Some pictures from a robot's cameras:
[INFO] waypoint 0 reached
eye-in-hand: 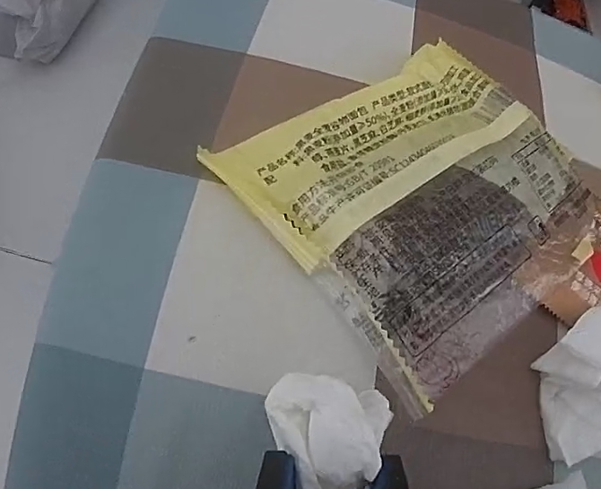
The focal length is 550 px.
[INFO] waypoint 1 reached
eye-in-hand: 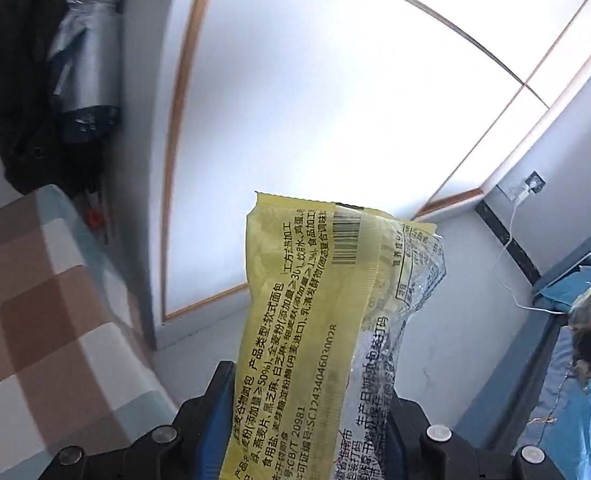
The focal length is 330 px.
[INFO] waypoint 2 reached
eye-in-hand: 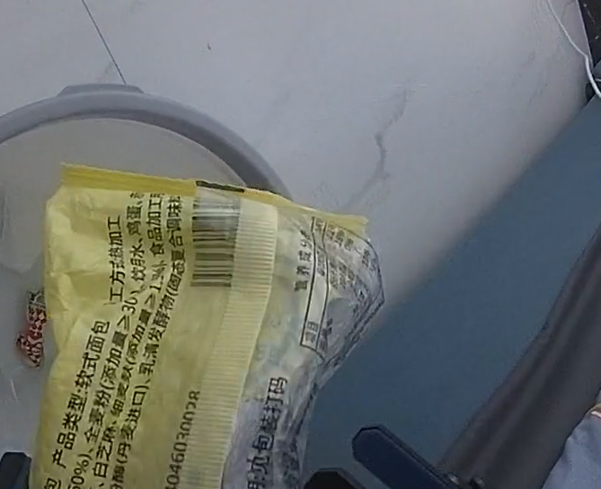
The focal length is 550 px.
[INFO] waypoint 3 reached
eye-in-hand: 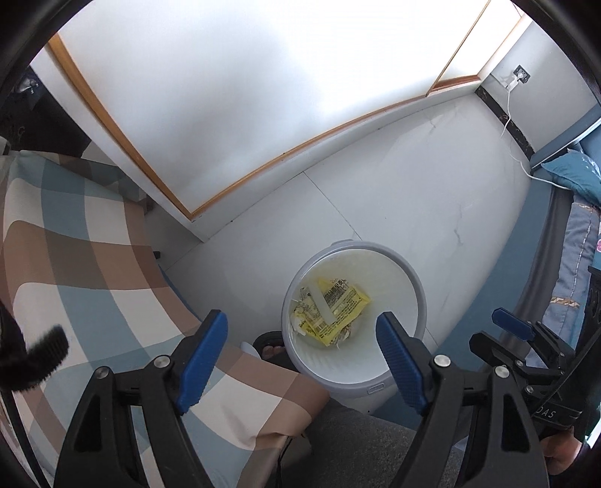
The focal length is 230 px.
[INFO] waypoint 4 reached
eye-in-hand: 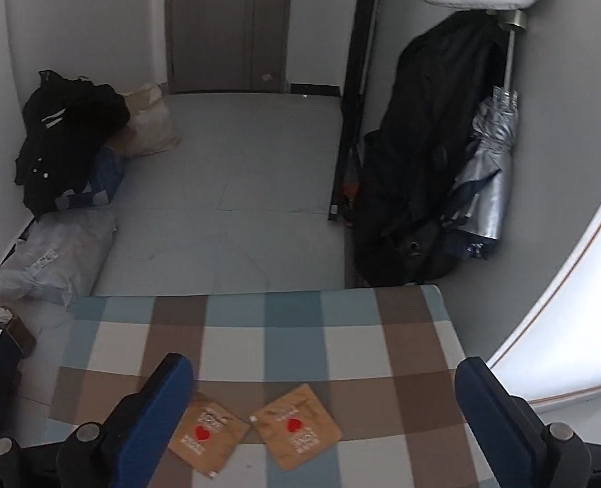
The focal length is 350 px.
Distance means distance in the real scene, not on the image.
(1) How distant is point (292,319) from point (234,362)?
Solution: That's roughly 8.1 centimeters.
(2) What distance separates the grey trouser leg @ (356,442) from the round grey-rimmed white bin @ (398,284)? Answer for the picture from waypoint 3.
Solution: About 23.4 centimeters.
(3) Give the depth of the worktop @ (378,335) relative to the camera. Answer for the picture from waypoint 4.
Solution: I'd estimate 35.8 centimeters.
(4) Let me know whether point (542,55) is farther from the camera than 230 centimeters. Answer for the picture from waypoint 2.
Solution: No
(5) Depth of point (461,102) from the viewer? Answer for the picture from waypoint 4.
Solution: 36.9 centimeters or so.
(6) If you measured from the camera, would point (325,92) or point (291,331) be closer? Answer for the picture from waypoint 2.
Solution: It's point (291,331).
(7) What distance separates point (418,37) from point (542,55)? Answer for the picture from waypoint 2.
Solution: They're about 45.6 centimeters apart.
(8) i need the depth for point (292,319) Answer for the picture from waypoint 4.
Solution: 36.9 centimeters from the camera.
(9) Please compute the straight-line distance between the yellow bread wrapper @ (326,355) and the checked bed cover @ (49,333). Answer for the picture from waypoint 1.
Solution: Best guess: 22.1 centimeters.
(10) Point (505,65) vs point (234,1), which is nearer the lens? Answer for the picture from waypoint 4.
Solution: point (505,65)
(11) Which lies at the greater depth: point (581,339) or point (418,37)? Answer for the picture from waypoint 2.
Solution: That would be point (418,37).
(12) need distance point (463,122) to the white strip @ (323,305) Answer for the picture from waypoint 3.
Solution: roughly 97.1 centimeters
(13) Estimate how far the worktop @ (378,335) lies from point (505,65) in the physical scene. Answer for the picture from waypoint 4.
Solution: The distance is about 37.3 centimeters.
